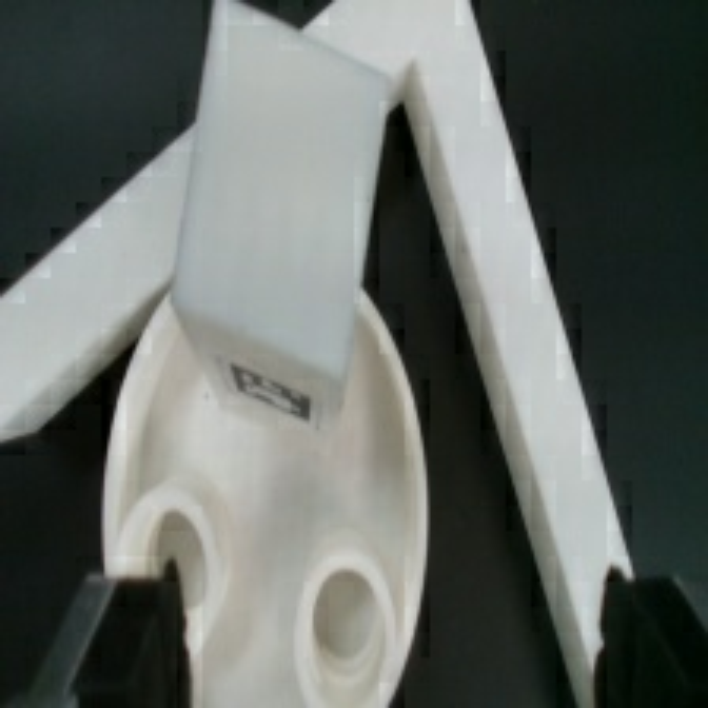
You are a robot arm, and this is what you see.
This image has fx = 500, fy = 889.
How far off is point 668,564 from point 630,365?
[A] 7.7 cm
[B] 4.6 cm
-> [B]
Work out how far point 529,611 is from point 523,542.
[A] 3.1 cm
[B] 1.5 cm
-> [B]
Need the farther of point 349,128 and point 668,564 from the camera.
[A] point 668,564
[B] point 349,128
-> [A]
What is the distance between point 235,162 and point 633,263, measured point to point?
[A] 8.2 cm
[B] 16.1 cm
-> [B]
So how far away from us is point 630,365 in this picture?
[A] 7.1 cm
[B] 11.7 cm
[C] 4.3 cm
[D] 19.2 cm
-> [D]
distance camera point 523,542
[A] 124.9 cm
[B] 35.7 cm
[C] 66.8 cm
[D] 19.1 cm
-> [D]
